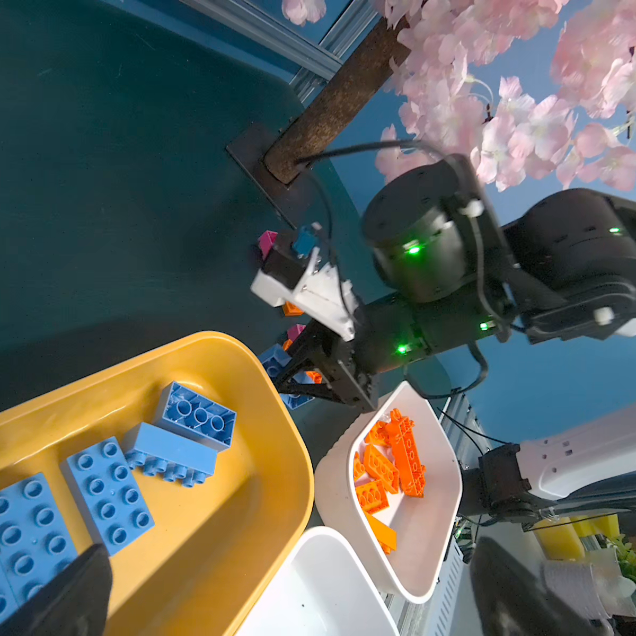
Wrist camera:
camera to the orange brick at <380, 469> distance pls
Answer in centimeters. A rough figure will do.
Around 46 centimeters.

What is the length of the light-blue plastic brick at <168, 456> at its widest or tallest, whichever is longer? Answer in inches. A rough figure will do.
Somewhere around 3 inches.

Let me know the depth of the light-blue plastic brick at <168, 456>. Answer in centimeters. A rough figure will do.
25 centimeters.

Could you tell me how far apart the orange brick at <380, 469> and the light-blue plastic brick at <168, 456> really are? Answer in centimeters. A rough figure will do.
That's roughly 30 centimeters.

